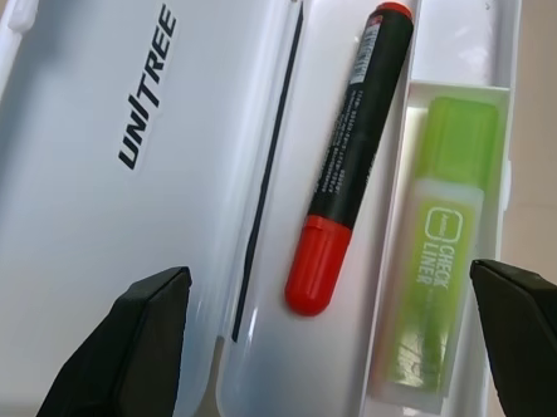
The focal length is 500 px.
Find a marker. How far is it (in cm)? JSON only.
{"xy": [390, 25], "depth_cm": 18.1}
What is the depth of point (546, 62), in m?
0.190
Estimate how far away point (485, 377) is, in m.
0.159
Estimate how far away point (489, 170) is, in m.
0.169
